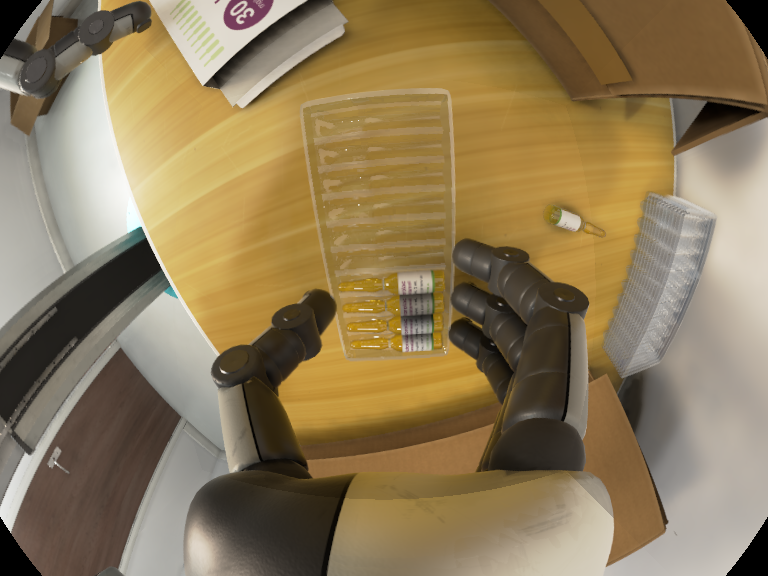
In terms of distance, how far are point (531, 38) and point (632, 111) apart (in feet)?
0.281

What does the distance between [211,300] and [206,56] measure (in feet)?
0.521

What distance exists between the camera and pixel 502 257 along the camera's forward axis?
3.78 inches

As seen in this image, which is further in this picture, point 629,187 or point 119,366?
point 119,366

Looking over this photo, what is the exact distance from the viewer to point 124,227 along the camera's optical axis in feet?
2.729

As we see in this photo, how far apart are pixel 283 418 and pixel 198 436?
260.8cm

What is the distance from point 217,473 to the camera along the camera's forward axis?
5.501 ft

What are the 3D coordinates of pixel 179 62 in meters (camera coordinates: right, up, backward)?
(-0.121, 0.134, -0.085)

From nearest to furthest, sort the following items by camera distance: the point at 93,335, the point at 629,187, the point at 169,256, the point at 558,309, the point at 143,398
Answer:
the point at 558,309 < the point at 629,187 < the point at 169,256 < the point at 93,335 < the point at 143,398

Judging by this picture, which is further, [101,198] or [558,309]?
[101,198]

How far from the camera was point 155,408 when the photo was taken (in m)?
1.406

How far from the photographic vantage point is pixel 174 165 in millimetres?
119

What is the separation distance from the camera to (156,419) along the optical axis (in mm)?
1375

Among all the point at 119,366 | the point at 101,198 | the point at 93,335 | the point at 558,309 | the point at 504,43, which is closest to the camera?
the point at 558,309

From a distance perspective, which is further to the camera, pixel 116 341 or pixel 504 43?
pixel 116 341

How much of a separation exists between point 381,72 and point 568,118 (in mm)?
104

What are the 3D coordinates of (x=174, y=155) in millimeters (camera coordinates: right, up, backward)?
(-129, 81, -116)

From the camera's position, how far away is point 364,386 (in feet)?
0.680

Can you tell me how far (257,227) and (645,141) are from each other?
0.854 feet

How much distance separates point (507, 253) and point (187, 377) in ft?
6.187

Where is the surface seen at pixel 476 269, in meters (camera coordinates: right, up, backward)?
(0.039, 0.008, -0.108)

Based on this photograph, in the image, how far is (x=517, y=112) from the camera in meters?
0.106

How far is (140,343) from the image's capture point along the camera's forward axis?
47.93 inches
